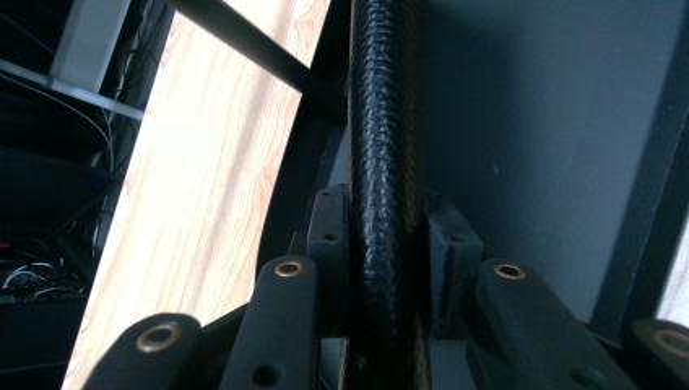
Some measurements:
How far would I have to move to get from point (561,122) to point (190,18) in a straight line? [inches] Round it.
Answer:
6
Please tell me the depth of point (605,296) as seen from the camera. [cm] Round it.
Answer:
13
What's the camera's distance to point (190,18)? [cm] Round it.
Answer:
12
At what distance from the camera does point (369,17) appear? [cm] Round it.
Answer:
10
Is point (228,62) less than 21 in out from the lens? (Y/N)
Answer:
Y
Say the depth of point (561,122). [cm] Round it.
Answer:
15
